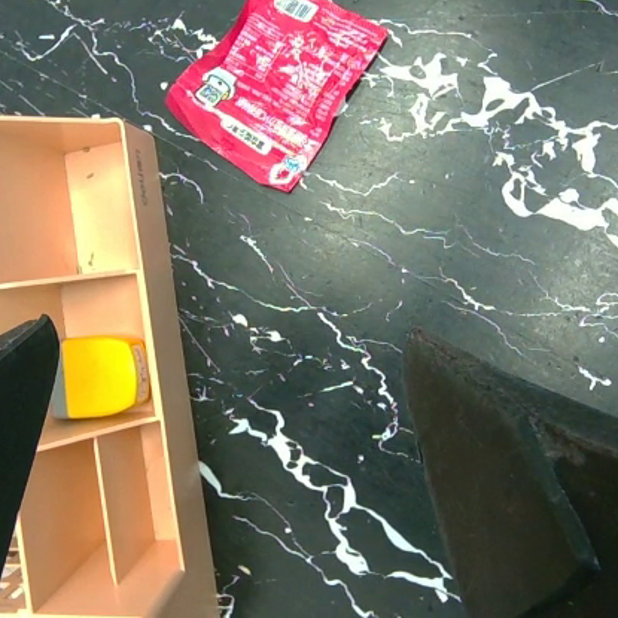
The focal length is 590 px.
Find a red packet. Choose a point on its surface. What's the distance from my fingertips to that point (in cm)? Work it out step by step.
Where the fingertips would meet: at (226, 338), depth ≈ 14.9 cm
Red packet: at (262, 97), depth ≈ 32.6 cm
Ahead = object depth − fingertip depth = 32.6 − 14.9 = 17.7 cm
Right of the fingertips ≈ 1.8 cm
Down from the fingertips ≈ -11.2 cm
Total distance = √(ahead² + right² + down²) = √(17.7² + 1.8² + (-11.2)²) = 21.0 cm
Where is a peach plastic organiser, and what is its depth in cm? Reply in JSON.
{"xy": [67, 219], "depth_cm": 36.0}
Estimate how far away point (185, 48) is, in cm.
34.5
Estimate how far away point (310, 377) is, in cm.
32.8
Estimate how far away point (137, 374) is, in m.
0.304
